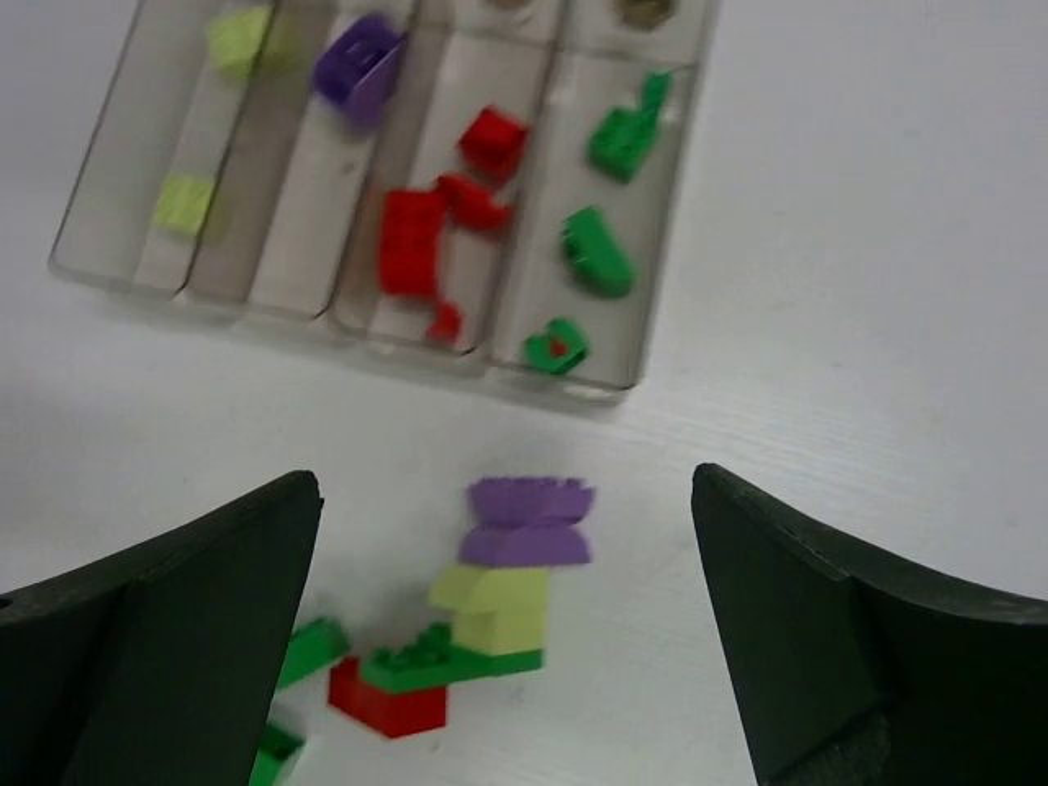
[INFO] the small red lego seen at (413, 213) real-world length: 5.8 centimeters
[INFO] camera range to the green brick seen at (318, 645): 32.8 centimeters
[INFO] the small red lego seen at (413, 213) - width: 3.2 centimeters
[INFO] width of the yellow-green lego seen at (467, 588): 1.9 centimeters
